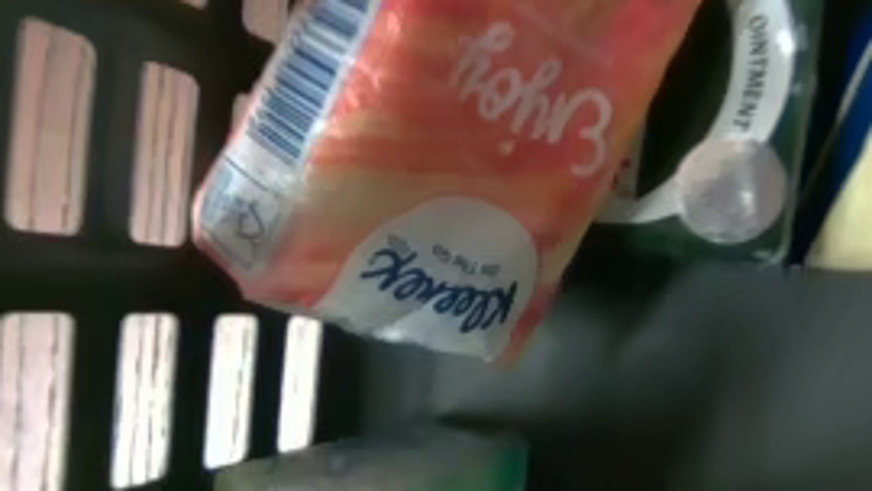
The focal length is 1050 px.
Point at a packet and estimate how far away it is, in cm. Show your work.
Pixel: (405, 192)
Edges: (299, 13), (619, 159)
Apparent size = √((619 − 299)² + (159 − 13)²) = 352 px
Physical size ≈ 5.3 cm
Depth = focal length × physical size ÷ apparent size = 1050 × 5.3 ÷ 352 = 15.8 cm
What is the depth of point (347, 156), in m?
0.143
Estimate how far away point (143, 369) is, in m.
0.153
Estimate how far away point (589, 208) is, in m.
0.166
